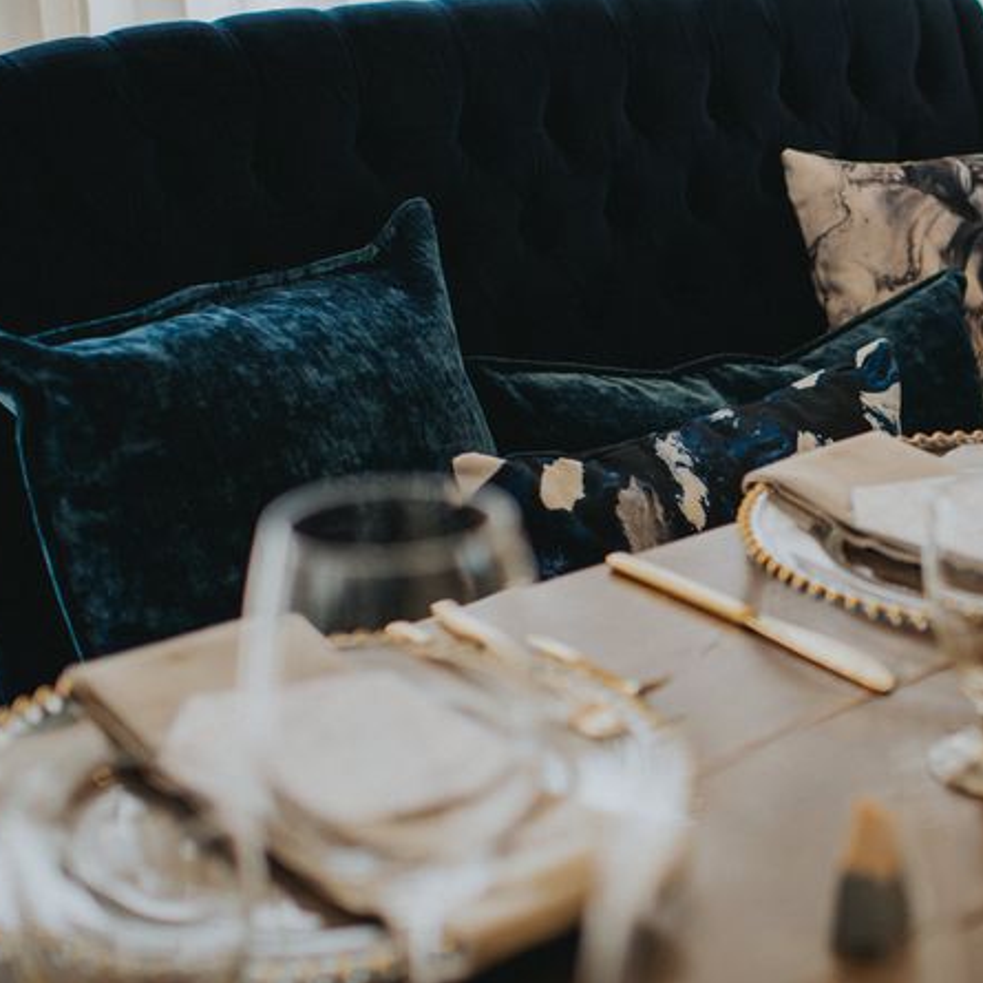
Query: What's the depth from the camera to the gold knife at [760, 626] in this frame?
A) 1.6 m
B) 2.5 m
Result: A
